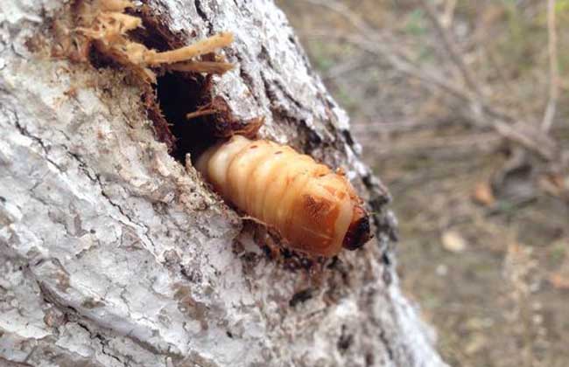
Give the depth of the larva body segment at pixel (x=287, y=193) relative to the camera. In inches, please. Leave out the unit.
6.8
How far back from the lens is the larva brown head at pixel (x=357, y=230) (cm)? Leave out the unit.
18.0
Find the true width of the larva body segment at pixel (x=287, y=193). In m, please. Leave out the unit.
0.013
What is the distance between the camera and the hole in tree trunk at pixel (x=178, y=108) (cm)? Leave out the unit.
18.4
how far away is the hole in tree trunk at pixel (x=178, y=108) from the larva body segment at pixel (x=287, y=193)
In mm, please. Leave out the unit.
27
